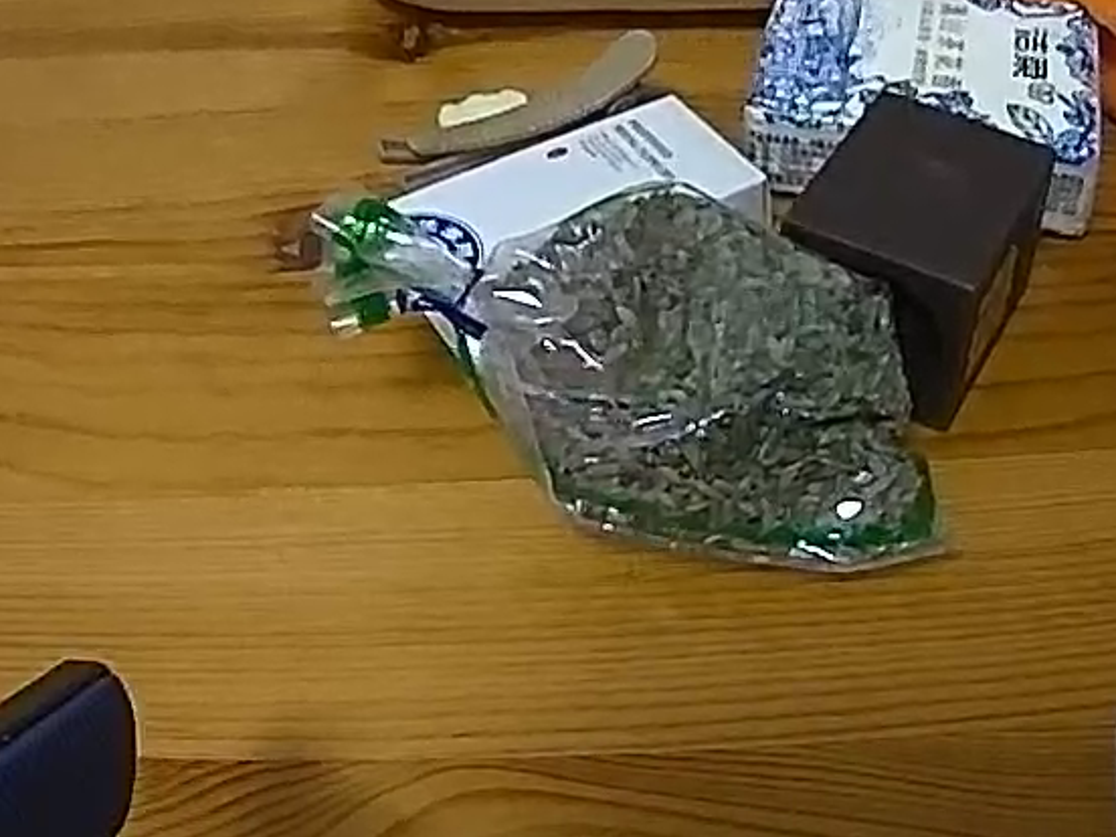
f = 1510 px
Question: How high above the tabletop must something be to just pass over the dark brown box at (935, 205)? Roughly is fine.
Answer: 32 millimetres

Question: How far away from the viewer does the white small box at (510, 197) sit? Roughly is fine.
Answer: 253 millimetres

